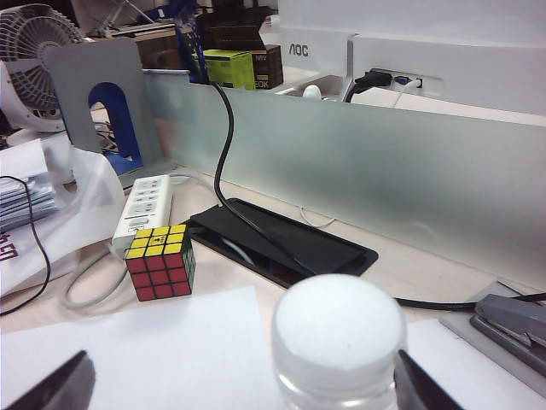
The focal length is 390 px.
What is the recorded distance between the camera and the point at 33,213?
1.740 feet

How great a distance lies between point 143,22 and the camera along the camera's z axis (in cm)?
401.4

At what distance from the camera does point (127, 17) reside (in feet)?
12.691

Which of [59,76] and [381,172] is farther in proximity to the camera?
[59,76]

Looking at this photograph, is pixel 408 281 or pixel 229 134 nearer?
pixel 408 281

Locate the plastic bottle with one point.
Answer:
(339, 337)

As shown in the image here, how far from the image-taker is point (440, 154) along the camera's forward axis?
402 millimetres

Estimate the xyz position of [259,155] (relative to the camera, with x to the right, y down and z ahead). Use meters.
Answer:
(-0.028, -0.073, 0.592)

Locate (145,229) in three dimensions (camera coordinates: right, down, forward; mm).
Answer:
(-161, 31, 473)

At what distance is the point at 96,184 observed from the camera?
542 millimetres

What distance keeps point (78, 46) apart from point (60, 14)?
0.841ft

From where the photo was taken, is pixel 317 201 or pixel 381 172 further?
pixel 317 201

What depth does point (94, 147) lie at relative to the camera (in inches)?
27.04

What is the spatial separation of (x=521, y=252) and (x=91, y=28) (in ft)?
13.470

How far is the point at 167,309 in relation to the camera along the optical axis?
0.412 metres

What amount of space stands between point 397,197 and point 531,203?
13.7 cm

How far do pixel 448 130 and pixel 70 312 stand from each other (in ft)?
1.436

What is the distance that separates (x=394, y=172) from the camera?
1.474 ft
